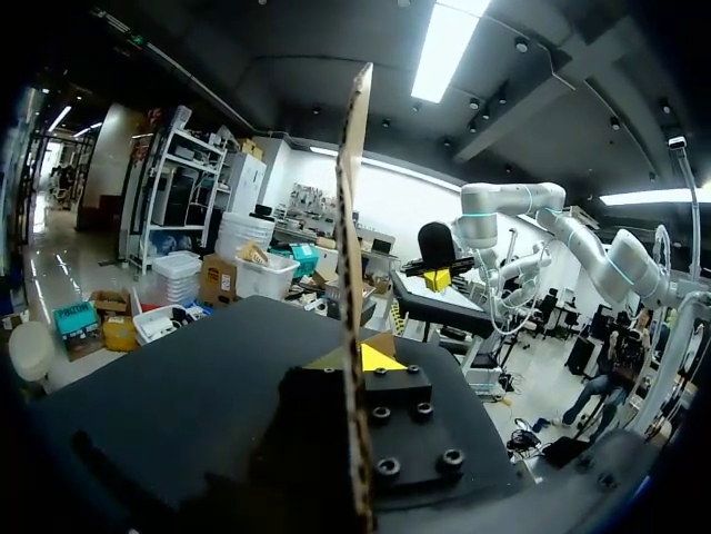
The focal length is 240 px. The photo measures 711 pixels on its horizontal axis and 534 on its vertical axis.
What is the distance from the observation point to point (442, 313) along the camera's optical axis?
1277 mm

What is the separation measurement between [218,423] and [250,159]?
13.997 feet

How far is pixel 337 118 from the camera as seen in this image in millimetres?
4333

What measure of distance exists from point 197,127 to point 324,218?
10.805 feet

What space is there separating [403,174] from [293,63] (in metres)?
3.313

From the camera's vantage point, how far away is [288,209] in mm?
4965

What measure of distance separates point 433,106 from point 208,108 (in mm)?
3970

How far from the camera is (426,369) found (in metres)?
0.533

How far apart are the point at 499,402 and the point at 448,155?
14.737ft

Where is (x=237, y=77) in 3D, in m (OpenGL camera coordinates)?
(-1.986, 3.040, -2.590)

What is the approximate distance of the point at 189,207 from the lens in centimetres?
279.9

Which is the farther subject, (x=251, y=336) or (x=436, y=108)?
(x=436, y=108)

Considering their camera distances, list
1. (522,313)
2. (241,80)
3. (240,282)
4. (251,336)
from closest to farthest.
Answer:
(251,336) < (240,282) < (522,313) < (241,80)

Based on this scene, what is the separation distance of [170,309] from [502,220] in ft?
20.581

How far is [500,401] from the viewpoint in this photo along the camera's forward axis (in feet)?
5.102

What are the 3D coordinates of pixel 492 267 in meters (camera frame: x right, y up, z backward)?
(0.861, -0.039, -1.317)

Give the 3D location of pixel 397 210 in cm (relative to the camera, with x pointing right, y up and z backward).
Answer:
(86.7, 110.2, -499.0)

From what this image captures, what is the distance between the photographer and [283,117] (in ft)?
14.329

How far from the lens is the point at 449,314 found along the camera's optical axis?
1.275 m

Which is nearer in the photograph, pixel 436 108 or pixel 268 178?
pixel 436 108

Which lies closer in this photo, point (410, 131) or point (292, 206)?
point (410, 131)

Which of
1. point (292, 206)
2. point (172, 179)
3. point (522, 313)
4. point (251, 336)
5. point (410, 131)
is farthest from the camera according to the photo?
point (292, 206)

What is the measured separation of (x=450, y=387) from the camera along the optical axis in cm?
46.5
